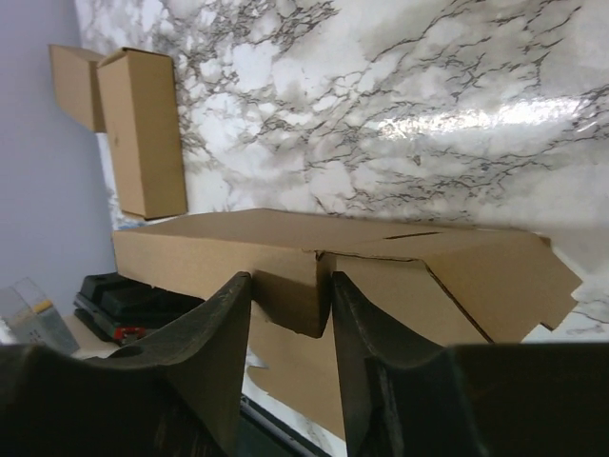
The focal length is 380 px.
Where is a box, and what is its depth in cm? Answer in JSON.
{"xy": [136, 78], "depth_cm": 39.1}
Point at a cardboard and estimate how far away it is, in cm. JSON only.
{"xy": [458, 285], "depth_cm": 13.4}
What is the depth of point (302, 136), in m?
0.299
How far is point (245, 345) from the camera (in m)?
0.125
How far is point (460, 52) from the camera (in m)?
0.202
